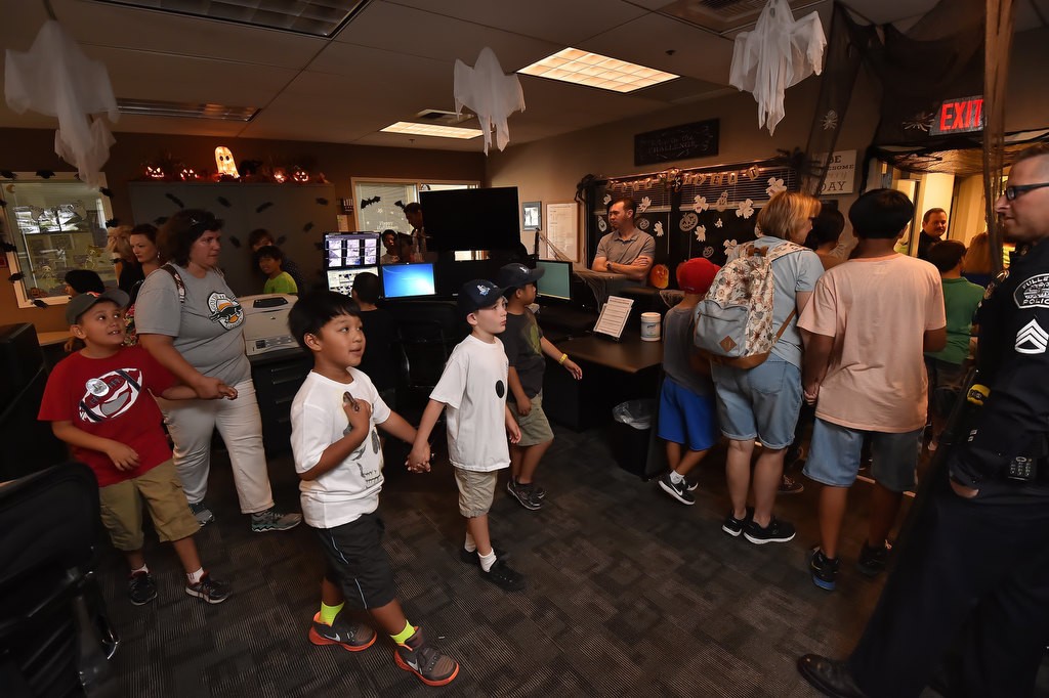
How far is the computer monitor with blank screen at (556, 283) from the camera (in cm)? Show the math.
Endpoints: (554, 260), (554, 299)
Physical span ≈ 28.4 cm
Apparent span = 299 − 260 = 39 px
Focal length ≈ 500 px
Distance from the camera = focal length × physical span / apparent span = 500 × 28.4 / 39 = 364.1 cm
